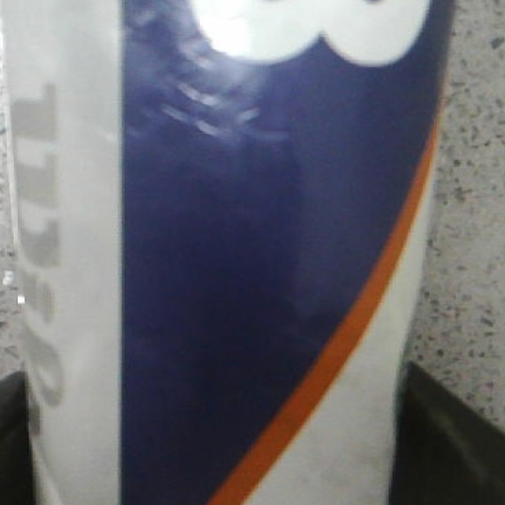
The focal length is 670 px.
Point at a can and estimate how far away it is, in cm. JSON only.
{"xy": [212, 248], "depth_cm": 7.4}
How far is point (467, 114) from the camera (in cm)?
17.2
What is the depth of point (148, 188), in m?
0.073
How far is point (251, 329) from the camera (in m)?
0.078
